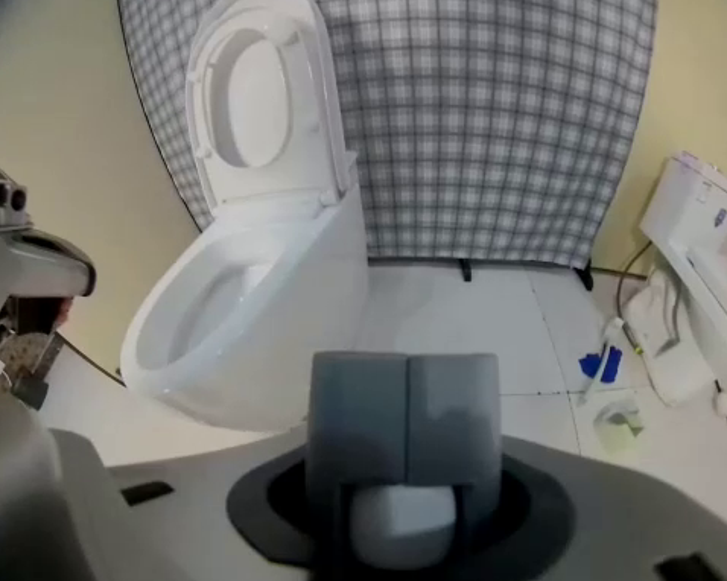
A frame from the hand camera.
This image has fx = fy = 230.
How far away from the viewer does point 394,111 sit? Tell me briefly.
The depth is 0.573 metres.
Camera-to-point 285,152 range? Tell me briefly.
Looks like 0.458 metres.
What's the distance between point 496,137 and point 394,111? Tell me briefly.
~0.304 metres
Give me the range from the camera to point 552,140. Tell me briefly.
Roughly 0.487 metres from the viewpoint.
Estimate the true distance between point 552,140 and point 580,134. Tell me briefly.
I get 0.096 metres.
Distance, point 201,236 to point 285,152? Tell me briefly.
I'd say 0.303 metres.
How far is point 566,423 from where the picture was taken? Tell me briefly.
Point 566,423 sits about 0.428 metres away.
